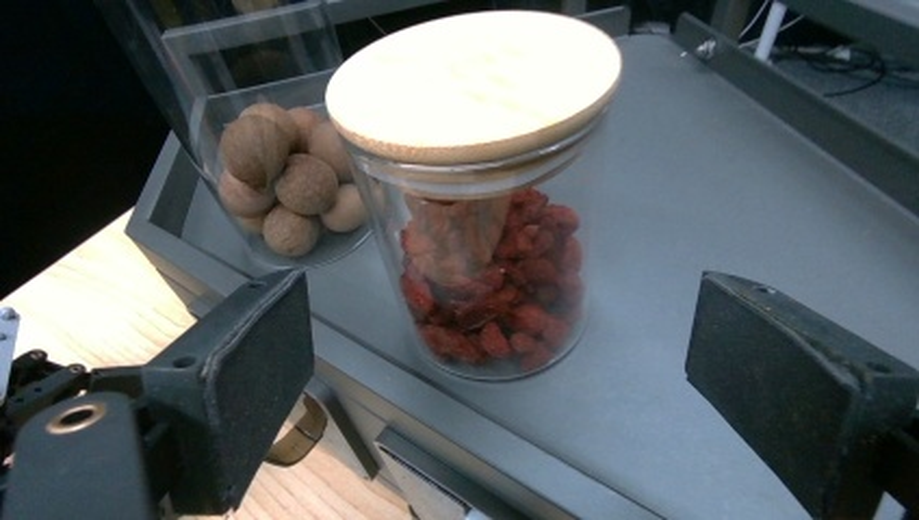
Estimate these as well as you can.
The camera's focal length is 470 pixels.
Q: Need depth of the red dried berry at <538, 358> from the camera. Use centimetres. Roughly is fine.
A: About 14 cm
